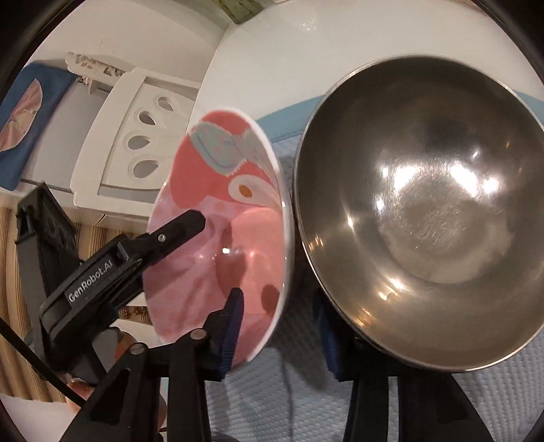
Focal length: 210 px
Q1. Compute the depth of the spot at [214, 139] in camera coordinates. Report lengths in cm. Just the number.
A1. 10.1

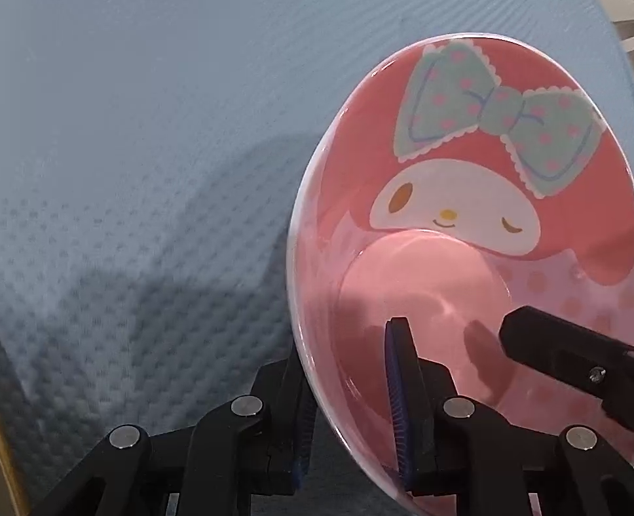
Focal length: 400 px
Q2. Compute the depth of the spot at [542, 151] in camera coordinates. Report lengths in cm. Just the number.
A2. 13.0

